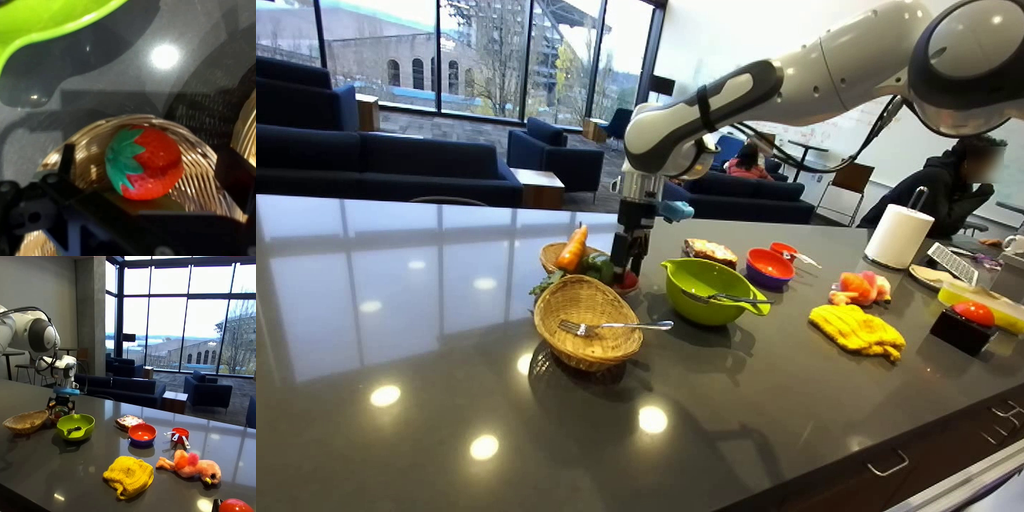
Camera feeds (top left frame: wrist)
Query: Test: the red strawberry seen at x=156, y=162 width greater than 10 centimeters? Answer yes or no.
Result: No.
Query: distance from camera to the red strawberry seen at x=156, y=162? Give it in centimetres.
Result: About 14.2 centimeters.
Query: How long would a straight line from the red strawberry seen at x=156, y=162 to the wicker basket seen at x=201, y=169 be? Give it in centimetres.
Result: About 5.7 centimeters.
